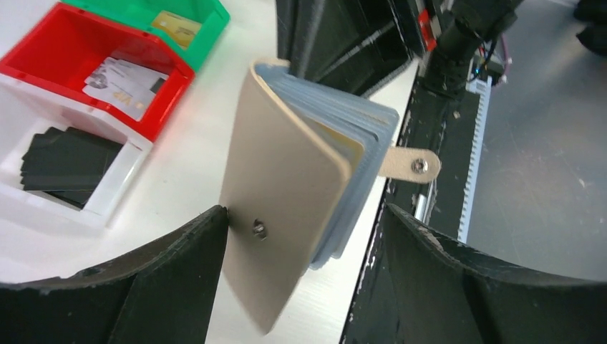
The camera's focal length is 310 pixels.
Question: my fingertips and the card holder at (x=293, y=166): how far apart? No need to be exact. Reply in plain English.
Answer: Around 4 cm, I'd say.

